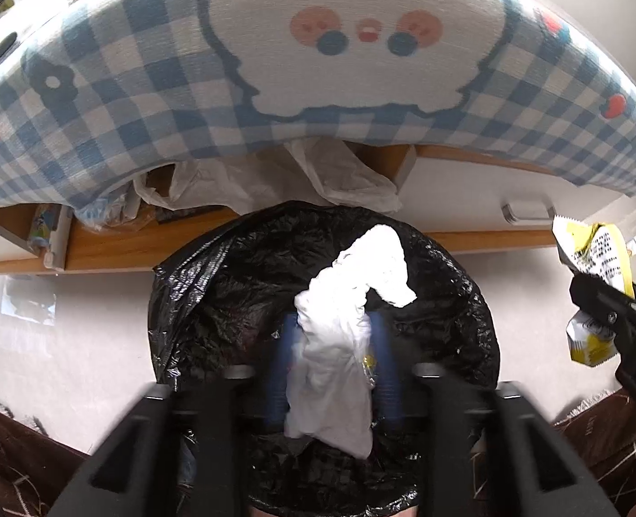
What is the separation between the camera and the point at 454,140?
0.125 m

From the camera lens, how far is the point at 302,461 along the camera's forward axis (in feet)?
0.787

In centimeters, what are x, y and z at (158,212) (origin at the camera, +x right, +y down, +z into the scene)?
(-20.7, -5.8, 31.2)

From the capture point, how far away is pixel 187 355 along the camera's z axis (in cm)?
20.3

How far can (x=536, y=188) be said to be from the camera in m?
0.235

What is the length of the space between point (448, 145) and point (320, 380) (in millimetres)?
137

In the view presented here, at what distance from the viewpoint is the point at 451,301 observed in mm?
235

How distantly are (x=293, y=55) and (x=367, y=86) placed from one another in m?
0.032

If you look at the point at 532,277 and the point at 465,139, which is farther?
the point at 532,277

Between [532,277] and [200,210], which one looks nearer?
[200,210]

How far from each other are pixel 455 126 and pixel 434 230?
0.231m

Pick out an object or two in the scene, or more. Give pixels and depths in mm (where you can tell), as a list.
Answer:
- tissue [338,341]: 102 mm
- wrapper [598,256]
- bin [227,274]: 222 mm

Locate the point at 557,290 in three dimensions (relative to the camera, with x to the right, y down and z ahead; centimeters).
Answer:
(59.8, 8.4, 49.7)

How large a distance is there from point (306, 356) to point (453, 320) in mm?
190

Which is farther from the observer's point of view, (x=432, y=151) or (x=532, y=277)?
(x=532, y=277)

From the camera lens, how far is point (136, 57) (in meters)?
0.063

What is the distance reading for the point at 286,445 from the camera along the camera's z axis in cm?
26.6

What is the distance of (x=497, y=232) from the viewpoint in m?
0.339
